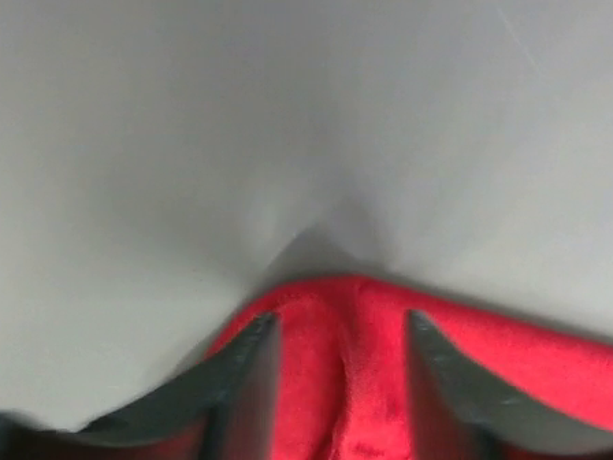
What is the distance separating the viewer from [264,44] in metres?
0.117

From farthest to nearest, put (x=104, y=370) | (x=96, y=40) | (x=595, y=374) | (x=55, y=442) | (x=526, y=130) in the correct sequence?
(x=595, y=374)
(x=104, y=370)
(x=526, y=130)
(x=96, y=40)
(x=55, y=442)

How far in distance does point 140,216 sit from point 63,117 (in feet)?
0.095

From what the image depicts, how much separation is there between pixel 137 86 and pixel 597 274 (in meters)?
0.150

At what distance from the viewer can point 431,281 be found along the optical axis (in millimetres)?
162

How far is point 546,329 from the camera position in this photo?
182 millimetres

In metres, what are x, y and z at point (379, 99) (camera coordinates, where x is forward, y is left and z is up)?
(0.127, -0.017, 0.031)

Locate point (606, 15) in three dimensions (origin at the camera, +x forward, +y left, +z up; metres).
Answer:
(0.124, -0.071, 0.051)

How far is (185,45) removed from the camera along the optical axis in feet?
0.378

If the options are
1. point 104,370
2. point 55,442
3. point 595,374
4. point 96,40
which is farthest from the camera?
point 595,374

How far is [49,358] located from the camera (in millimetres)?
157

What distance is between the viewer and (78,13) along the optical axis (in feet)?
0.358

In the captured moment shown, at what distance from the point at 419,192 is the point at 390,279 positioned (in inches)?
1.19

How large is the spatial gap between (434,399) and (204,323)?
0.083 metres

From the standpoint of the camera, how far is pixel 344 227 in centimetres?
14.6

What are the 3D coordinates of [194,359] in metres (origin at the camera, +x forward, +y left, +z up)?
(0.165, 0.034, -0.040)

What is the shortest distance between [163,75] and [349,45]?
4.1 centimetres

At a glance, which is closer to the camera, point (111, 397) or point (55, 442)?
point (55, 442)

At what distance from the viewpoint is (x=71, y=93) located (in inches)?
4.64

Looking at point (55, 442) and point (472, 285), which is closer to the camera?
point (55, 442)

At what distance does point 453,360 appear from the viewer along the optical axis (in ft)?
0.335

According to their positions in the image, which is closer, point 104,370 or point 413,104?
point 413,104

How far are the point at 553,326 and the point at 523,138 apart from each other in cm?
7.9
